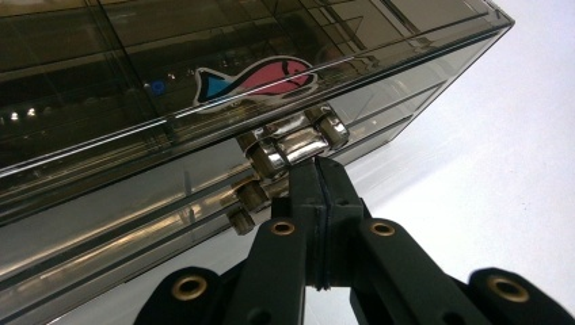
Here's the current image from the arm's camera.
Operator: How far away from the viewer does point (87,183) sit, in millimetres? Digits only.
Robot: 60
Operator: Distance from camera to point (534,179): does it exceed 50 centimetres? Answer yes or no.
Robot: No
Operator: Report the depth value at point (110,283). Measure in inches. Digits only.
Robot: 5.2
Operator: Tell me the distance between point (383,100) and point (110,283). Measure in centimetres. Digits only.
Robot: 14.4
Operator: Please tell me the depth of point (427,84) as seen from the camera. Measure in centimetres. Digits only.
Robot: 14.0
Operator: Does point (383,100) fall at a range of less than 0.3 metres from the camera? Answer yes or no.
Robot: Yes
